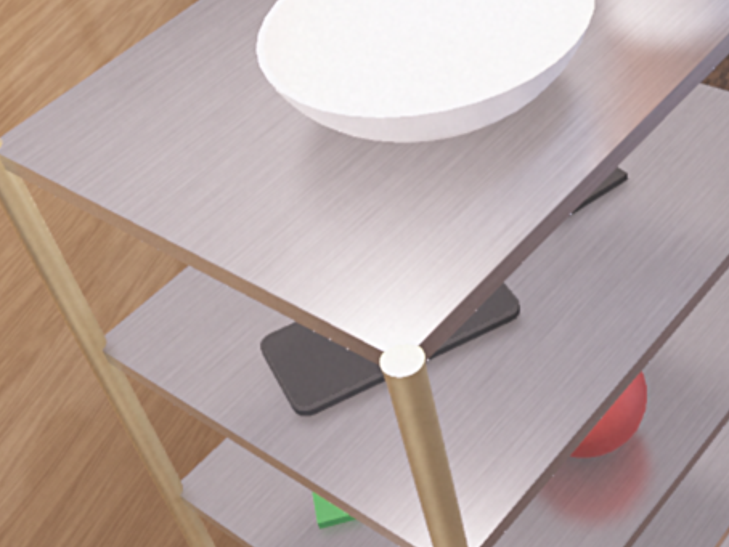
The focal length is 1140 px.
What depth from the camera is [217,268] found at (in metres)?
0.50

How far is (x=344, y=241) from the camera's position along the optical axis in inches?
19.41

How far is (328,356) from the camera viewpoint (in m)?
0.65

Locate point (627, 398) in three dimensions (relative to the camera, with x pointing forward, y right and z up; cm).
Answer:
(71.1, 16.6, -7.9)

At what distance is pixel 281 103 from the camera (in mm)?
580

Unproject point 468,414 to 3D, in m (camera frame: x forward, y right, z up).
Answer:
(0.606, 0.056, -0.076)

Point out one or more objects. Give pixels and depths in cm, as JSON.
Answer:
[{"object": "bowl", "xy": [427, 34], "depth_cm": 59.2}]

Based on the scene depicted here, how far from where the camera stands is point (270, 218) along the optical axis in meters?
0.51

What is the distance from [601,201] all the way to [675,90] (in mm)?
187

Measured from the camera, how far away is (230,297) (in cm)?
71.3

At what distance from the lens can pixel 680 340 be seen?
2.674 ft

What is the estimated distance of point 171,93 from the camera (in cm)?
60.8
